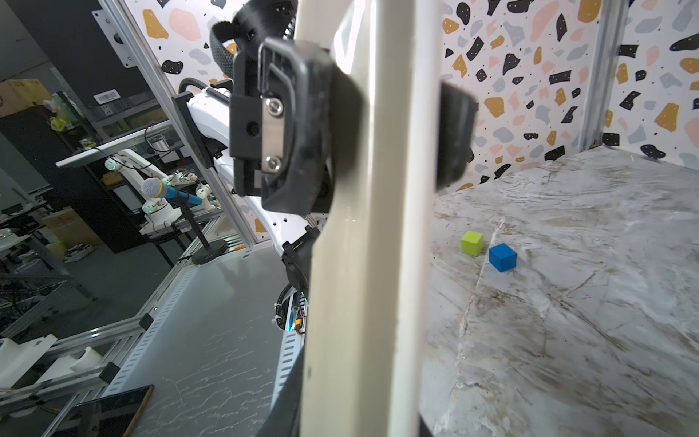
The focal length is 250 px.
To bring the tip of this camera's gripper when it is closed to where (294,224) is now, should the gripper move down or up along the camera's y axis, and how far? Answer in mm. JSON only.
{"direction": "up", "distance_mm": 37}

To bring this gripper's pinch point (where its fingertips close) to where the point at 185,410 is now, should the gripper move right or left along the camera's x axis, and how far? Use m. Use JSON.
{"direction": "left", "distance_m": 0.255}

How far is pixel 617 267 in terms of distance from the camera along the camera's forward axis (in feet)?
1.23

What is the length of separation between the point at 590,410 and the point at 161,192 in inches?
36.14

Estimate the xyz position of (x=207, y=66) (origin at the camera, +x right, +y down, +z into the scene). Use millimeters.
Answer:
(-319, -327, 577)

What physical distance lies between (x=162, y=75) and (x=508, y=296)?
2.719 ft

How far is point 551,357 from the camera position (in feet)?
1.01

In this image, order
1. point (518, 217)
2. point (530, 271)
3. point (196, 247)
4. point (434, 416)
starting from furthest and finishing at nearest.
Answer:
point (196, 247) > point (518, 217) > point (530, 271) > point (434, 416)

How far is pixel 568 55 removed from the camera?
60.0 cm

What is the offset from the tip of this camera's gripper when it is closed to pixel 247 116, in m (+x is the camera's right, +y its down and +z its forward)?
(-0.045, -0.095, 0.024)

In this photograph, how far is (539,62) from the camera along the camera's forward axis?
60.7cm

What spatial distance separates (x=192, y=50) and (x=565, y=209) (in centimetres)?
87.2

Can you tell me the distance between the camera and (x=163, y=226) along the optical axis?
111.5 cm

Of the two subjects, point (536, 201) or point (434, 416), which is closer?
point (434, 416)

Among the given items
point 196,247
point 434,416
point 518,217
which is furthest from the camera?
point 196,247

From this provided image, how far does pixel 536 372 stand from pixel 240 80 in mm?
415

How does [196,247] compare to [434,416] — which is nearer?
[434,416]

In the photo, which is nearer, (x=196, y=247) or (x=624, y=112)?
(x=624, y=112)

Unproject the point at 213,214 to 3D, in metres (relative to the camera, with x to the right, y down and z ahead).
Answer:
(-0.565, -0.005, 1.070)

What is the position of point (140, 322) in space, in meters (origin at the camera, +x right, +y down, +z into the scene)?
(-0.490, 0.242, 0.592)

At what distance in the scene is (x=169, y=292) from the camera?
697 mm

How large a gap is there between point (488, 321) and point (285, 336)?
340mm

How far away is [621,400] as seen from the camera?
10.23 inches

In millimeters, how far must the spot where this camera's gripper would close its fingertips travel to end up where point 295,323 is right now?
411

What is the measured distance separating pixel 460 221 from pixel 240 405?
0.54 meters

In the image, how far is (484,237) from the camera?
50.3 centimetres

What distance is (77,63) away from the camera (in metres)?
0.61
